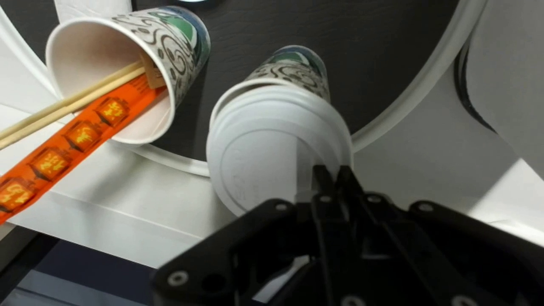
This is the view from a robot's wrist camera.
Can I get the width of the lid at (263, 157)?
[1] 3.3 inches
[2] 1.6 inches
[1]
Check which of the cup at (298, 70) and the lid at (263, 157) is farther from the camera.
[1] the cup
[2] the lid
[1]
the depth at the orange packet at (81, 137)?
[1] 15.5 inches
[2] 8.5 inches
[2]
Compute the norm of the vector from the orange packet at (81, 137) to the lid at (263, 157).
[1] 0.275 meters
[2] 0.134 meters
[2]
